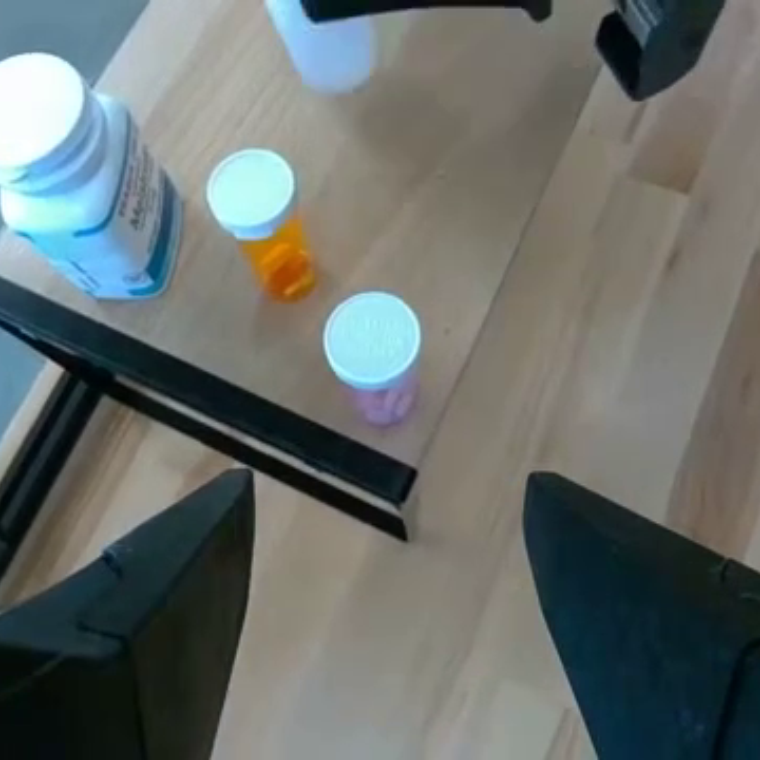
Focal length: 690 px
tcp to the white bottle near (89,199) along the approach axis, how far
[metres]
Around 0.116 metres to go.

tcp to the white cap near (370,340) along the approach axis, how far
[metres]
Around 0.082 metres to go.

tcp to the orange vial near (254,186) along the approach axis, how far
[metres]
Around 0.113 metres to go.

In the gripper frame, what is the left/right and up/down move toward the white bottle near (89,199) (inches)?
Go 3.4 inches to the left and 1.5 inches up.

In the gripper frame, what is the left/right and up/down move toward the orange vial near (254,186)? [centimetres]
The sideways and vertical offset from the gripper's axis to the orange vial near (254,186) is 3.6 centimetres to the left and 4.2 centimetres up.

